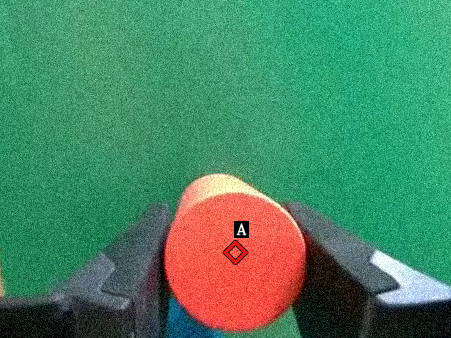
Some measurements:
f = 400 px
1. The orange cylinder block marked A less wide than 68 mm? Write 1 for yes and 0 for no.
1
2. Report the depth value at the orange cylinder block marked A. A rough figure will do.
About 80 mm.
